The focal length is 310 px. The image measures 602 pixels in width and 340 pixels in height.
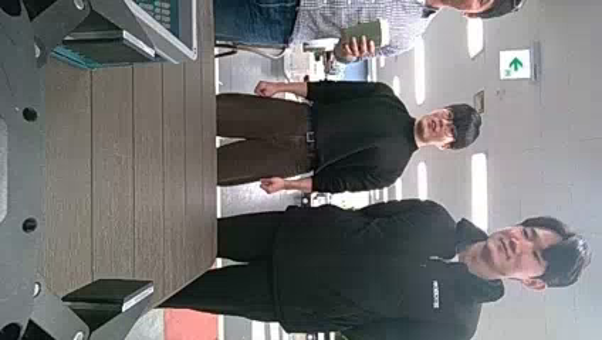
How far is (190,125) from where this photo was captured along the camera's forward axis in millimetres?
686

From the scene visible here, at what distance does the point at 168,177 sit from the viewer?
594 millimetres

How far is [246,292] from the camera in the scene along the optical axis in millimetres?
1029

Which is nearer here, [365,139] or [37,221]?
[37,221]

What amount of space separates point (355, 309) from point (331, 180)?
566 mm

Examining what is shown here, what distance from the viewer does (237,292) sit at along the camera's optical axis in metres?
1.03

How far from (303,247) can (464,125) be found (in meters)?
0.81

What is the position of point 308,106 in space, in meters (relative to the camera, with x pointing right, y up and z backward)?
(0.029, 0.299, -1.408)

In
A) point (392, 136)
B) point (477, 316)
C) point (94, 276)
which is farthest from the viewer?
point (392, 136)

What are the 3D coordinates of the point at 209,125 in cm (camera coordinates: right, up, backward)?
(-23.7, 11.9, -78.2)

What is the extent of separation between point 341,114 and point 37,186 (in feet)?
4.31

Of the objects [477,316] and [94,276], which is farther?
[477,316]

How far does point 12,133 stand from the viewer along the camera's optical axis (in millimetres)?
68

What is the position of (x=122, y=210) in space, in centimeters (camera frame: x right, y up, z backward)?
(-27.7, -5.9, -47.1)

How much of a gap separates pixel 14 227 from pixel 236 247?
1.11 metres

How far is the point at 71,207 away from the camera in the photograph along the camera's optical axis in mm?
383

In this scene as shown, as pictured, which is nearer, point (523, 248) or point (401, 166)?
point (523, 248)

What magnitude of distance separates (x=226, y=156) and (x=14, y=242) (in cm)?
136.5

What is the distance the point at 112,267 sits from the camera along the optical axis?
17.65 inches

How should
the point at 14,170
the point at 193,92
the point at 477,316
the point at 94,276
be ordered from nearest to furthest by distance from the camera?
the point at 14,170 < the point at 94,276 < the point at 193,92 < the point at 477,316

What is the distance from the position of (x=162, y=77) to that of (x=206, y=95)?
19.1 cm

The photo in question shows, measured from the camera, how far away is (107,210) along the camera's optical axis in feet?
1.44

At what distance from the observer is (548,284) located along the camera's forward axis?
0.87 metres
